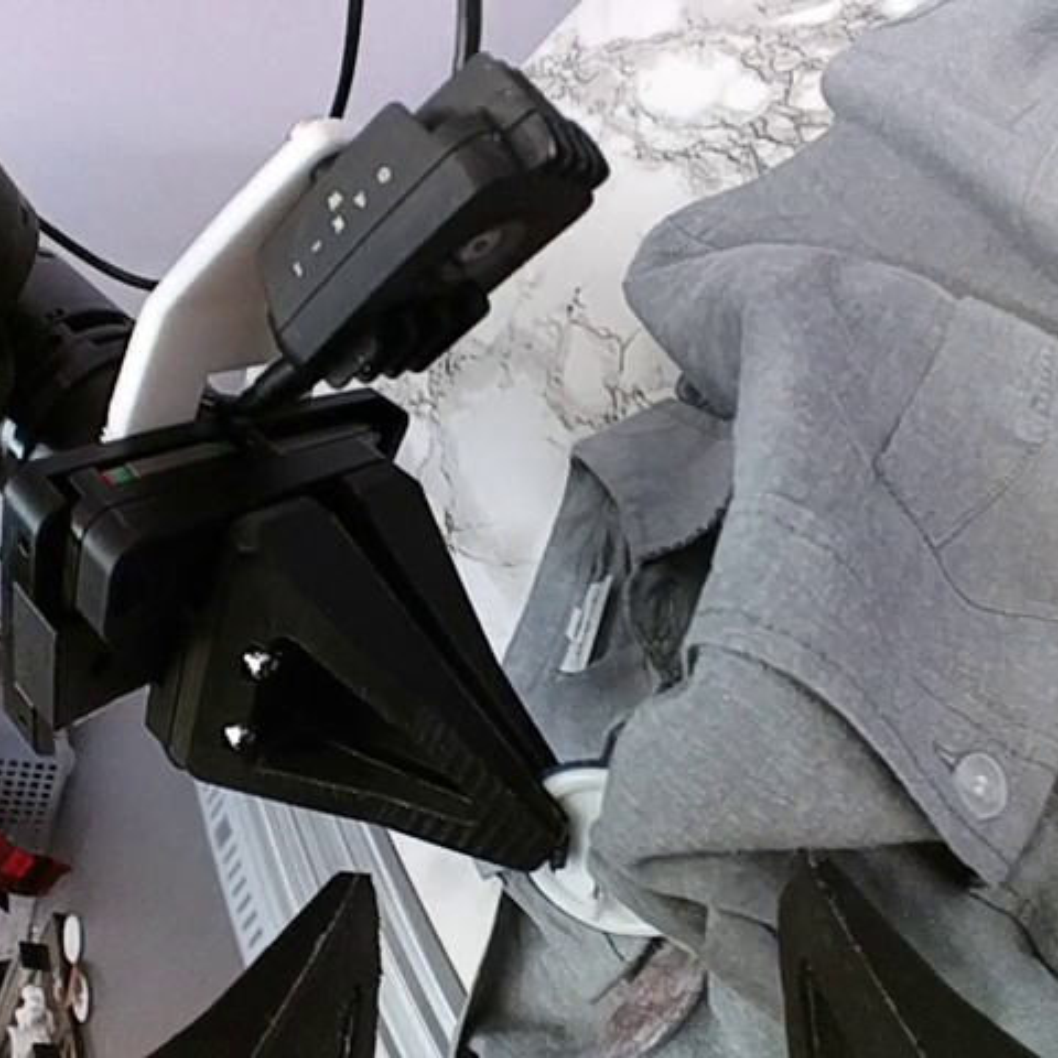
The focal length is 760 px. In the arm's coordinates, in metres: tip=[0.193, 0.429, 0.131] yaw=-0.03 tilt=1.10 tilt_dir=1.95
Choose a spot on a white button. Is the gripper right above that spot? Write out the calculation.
White button: pixel (981, 781)
Going straight down, the gripper lands at: (671, 903)
Error right in the picture: about 0.046 m
Error up in the picture: about 0.016 m
Picture right, in the arm's axes = (cos(yaw), sin(yaw)) = (cos(-0.03), sin(-0.03)) = (1.000, -0.030)
Picture up, in the arm's axes = (-sin(yaw), cos(yaw)) = (0.030, 1.000)
Move = error right * picture right + error up * picture up = 0.046 * (1.000, -0.030) + 0.016 * (0.030, 1.000) = (0.046, 0.015) m
New position = tip + move = (0.193, 0.429) + (0.046, 0.015) = (0.239, 0.444) m
Length of the move = sqrt(0.046^2 + 0.015^2) = 0.048 m
Lined up (within 0.02 m)? 0.048 >= 0.02, so no
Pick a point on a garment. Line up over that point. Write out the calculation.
Garment: pixel (990, 622)
Going straight down, the gripper lands at: (671, 903)
Error right in the picture: about 0.051 m
Error up in the picture: about 0.052 m
Picture right, in the arm's axes = (cos(yaw), sin(yaw)) = (cos(-0.03), sin(-0.03)) = (1.000, -0.030)
Picture up, in the arm's axes = (-sin(yaw), cos(yaw)) = (0.030, 1.000)
Move = error right * picture right + error up * picture up = 0.051 * (1.000, -0.030) + 0.052 * (0.030, 1.000) = (0.053, 0.050) m
New position = tip + move = (0.193, 0.429) + (0.053, 0.050) = (0.246, 0.479) m
Length of the move = sqrt(0.053^2 + 0.050^2) = 0.073 m
Lined up before the move (within 0.02 m)? 0.073 >= 0.02, so no
